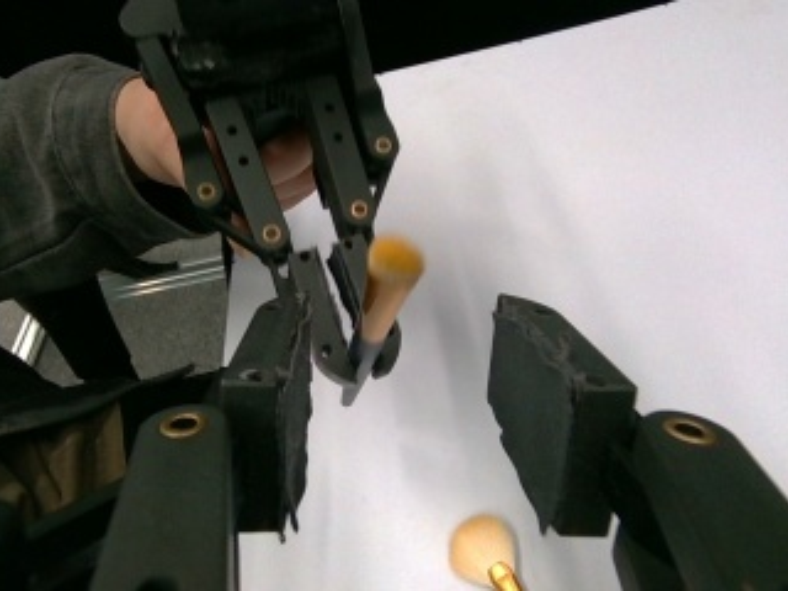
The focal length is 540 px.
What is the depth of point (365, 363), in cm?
15.5
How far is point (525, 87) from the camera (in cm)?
42.2
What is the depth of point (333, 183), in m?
0.169
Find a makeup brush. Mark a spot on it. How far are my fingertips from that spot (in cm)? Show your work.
Where the fingertips would meet: at (391, 327), depth ≈ 11.2 cm
Makeup brush: at (481, 555), depth ≈ 20.8 cm
Forward = object depth - fingertip depth = 20.8 - 11.2 = 9.6 cm
Right of the fingertips ≈ 4.3 cm
Down from the fingertips ≈ 9.5 cm
Distance = √(forward² + right² + down²) = √(9.6² + 4.3² + 9.5²) = 14.2 cm
